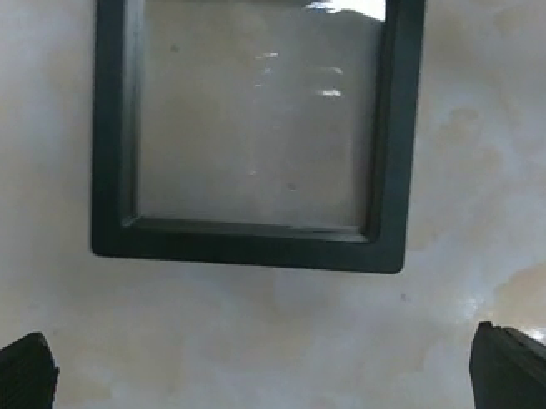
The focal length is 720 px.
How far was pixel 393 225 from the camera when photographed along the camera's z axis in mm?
158

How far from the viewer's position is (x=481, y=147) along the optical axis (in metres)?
0.17

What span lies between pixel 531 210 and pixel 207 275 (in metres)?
0.08

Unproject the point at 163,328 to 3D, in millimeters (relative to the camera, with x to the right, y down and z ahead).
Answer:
(-28, 32, 181)

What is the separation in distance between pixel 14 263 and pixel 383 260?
9.2cm

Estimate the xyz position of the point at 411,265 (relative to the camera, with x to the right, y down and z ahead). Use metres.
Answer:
(0.035, 0.015, 0.179)

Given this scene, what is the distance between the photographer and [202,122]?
17.5 cm

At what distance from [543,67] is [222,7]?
77mm

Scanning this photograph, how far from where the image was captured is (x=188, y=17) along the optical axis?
6.76 inches

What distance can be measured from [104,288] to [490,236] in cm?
9.7

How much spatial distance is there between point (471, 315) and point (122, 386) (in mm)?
91

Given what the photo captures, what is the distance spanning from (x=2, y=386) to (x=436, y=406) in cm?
11.3

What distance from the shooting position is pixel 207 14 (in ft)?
0.56

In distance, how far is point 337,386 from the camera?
0.599 ft

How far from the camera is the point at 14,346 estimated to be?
12.8cm

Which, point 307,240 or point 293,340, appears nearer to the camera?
point 307,240

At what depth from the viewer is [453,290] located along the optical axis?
0.18 metres

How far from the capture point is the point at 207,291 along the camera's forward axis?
0.18 meters

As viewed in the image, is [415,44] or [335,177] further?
[335,177]

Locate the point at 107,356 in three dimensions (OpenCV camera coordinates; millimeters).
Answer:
(-42, 39, 182)
